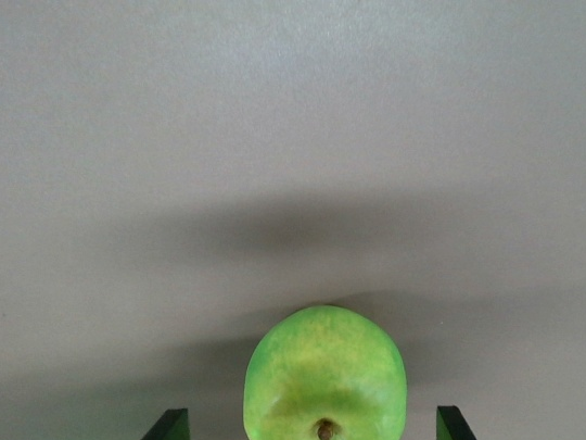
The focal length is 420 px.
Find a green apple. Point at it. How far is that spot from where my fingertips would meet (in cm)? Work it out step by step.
Where the fingertips would meet: pixel (313, 415), depth: about 16.4 cm
Green apple: pixel (325, 382), depth: about 17.5 cm
Ahead = object depth - fingertip depth = 17.5 - 16.4 = 1.1 cm
Right of the fingertips: about 0.4 cm
Down from the fingertips: about -0.9 cm
Straight-line distance = sqrt(ahead^2 + right^2 + down^2) = sqrt(1.1^2 + 0.4^2 + (-0.9)^2) = 1.5 cm
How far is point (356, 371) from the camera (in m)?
0.18
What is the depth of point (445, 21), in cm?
18.9
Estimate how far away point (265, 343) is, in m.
0.20
